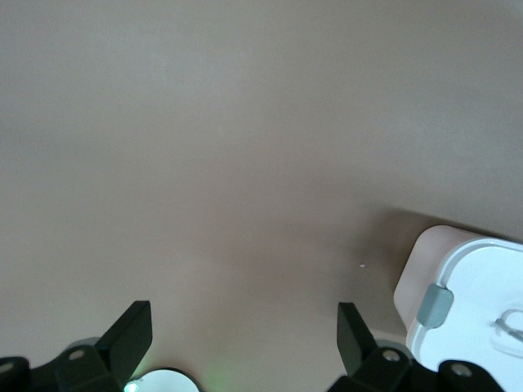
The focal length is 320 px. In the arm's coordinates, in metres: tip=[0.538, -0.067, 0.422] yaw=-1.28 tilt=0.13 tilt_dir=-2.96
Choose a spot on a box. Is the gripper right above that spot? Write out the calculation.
Box: at (462, 303)
Spot straight below the gripper: (261, 183)
Offset right in the picture ≈ 0.295 m
Offset up in the picture ≈ -0.156 m
Picture right, in the arm's axes = (cos(yaw), sin(yaw)) = (cos(-1.28), sin(-1.28)) = (0.287, -0.958)
Picture up, in the arm's axes = (-sin(yaw), cos(yaw)) = (0.958, 0.287)
Move = offset right × picture right + offset up × picture up = 0.295 × (0.287, -0.958) + (-0.156) × (0.958, 0.287) = (-0.065, -0.327) m
Target = tip + move = (0.538, -0.067) + (-0.065, -0.327) = (0.473, -0.394) m
Length of the move = √((-0.065)² + (-0.327)²) = 0.333 m
Lined up (within 0.02 m)? 0.333 ≥ 0.02, so no
